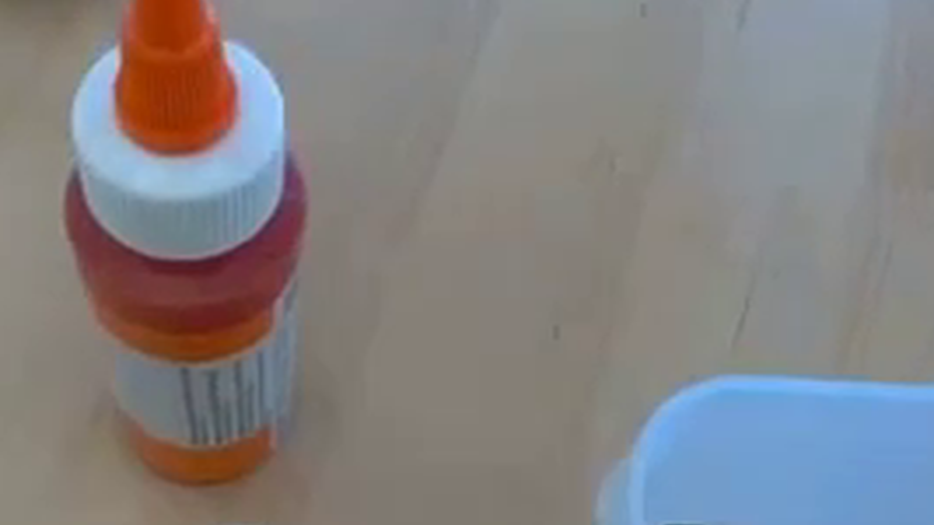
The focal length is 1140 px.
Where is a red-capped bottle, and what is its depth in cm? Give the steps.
Position in the image: (183, 204)
Opposite edges: (68, 213), (306, 213)
Span in pixels = 306 - 68 = 238 px
Physical span ≈ 3.2 cm
Distance from the camera = focal length * physical span / span in pixels = 1140 * 3.2 / 238 = 15.3 cm
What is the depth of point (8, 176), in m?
0.248
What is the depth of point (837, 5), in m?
0.286
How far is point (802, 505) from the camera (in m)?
0.192
